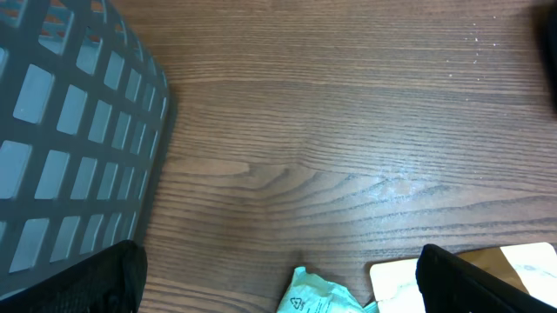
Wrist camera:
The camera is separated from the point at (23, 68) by 124 mm.
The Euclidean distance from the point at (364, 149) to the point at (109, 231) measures 224 mm.
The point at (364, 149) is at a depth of 271 mm.
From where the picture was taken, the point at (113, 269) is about 80 mm away.
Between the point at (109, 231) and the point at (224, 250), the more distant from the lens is the point at (224, 250).
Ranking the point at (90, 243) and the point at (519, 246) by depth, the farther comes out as the point at (519, 246).
